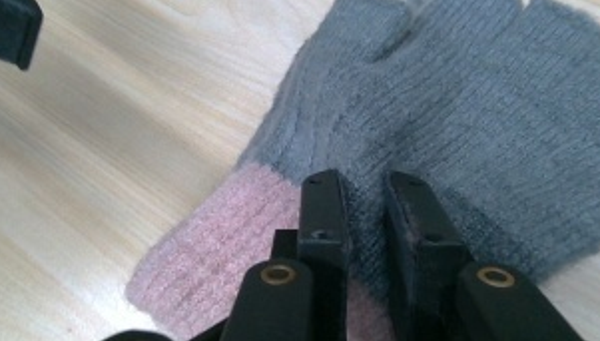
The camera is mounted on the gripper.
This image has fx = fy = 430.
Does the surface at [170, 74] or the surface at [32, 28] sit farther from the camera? The surface at [170, 74] is more distant.
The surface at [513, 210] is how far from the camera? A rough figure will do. Its depth is about 4 inches.
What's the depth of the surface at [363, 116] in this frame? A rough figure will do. That's 4 inches.
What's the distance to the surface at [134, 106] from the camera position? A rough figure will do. 8 inches, roughly.
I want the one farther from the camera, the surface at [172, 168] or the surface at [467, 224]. The surface at [172, 168] is deeper.
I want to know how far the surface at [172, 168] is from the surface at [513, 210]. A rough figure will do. Best guess: 5 inches.
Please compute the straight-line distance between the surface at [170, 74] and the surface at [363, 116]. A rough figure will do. Around 5 inches, point to point.
